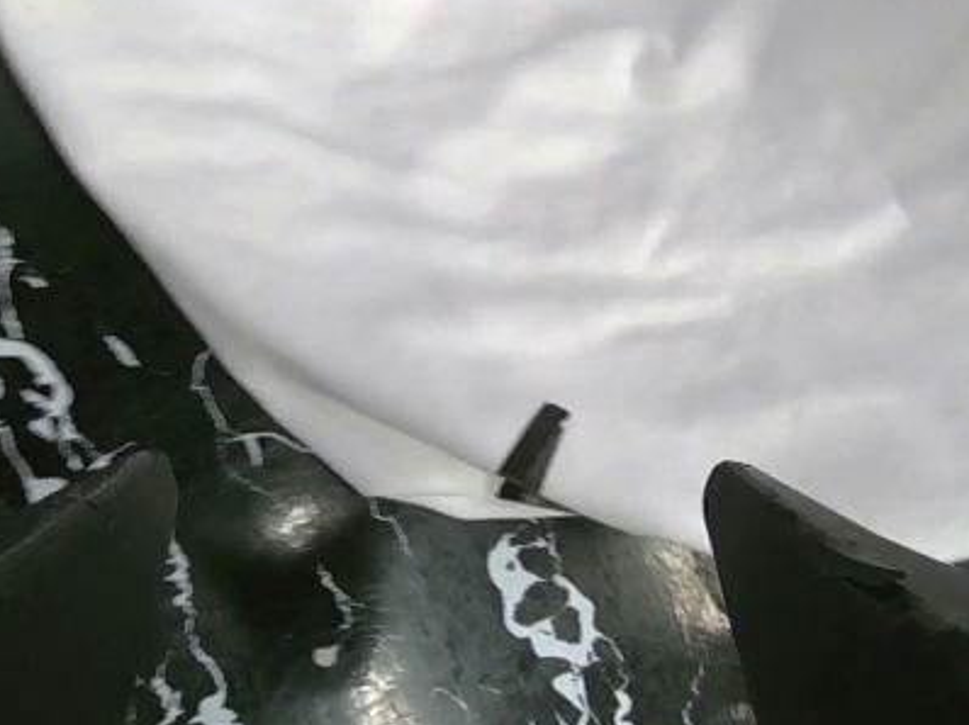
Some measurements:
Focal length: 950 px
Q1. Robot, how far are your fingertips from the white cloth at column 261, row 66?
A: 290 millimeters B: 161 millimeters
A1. B

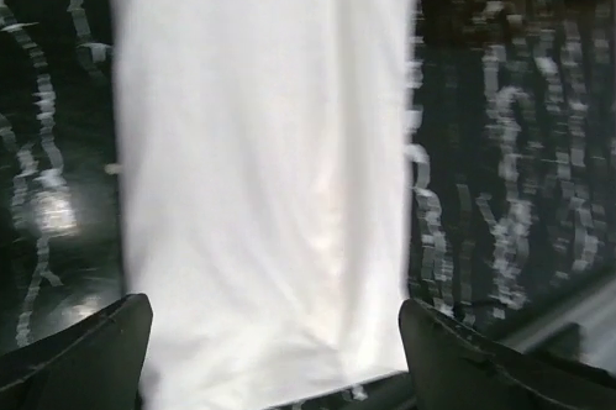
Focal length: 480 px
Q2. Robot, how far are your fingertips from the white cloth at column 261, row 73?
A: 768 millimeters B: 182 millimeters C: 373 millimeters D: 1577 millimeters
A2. B

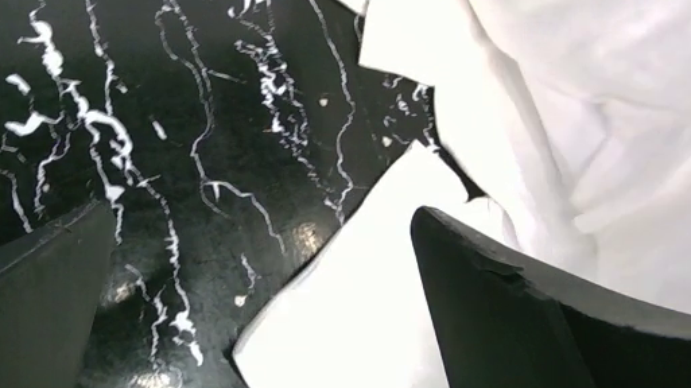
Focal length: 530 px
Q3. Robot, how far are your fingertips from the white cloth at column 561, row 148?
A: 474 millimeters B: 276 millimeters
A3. B

